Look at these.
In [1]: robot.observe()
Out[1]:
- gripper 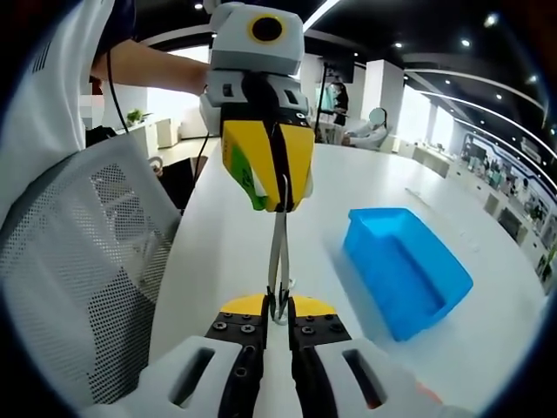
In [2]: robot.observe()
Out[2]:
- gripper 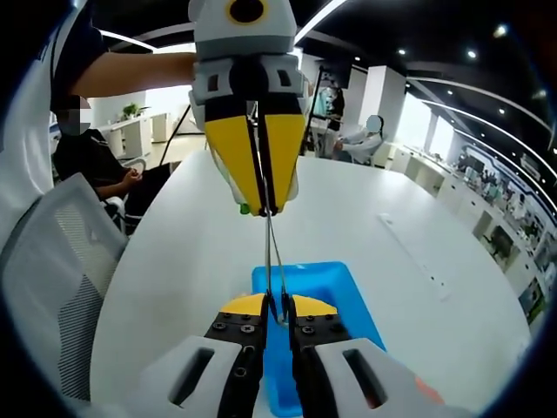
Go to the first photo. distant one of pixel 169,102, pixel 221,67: Pixel 169,102
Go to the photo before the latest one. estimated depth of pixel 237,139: 0.084 m
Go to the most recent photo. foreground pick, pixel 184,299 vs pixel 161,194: Pixel 184,299
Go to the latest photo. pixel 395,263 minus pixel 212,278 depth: 0.072 m
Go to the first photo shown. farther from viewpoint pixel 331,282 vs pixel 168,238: Pixel 168,238
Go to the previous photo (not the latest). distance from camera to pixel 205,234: 0.237 m
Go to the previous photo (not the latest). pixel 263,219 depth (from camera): 0.278 m
